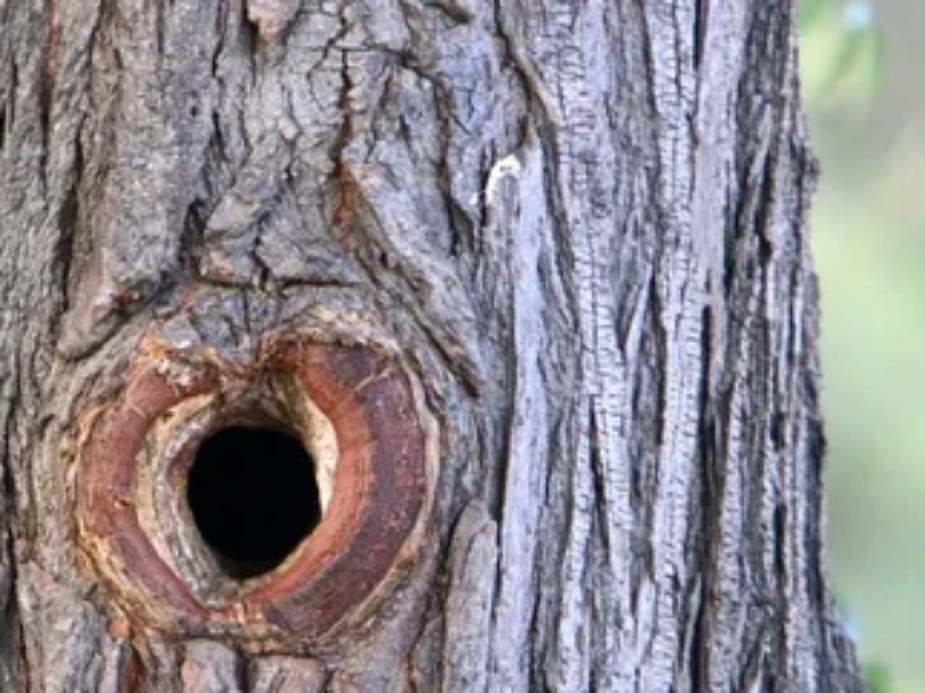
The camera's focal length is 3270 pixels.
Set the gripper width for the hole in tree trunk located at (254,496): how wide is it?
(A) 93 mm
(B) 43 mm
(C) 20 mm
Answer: B
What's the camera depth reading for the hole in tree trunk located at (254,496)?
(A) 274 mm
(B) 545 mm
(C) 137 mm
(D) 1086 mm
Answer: D
